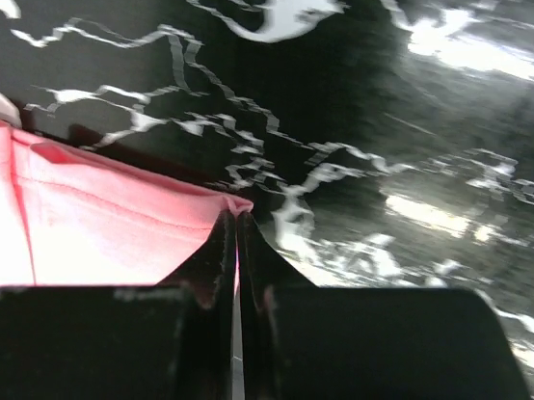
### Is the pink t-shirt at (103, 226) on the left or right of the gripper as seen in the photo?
Left, judging by the image.

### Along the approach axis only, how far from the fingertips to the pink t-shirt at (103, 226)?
0.8 centimeters or so.

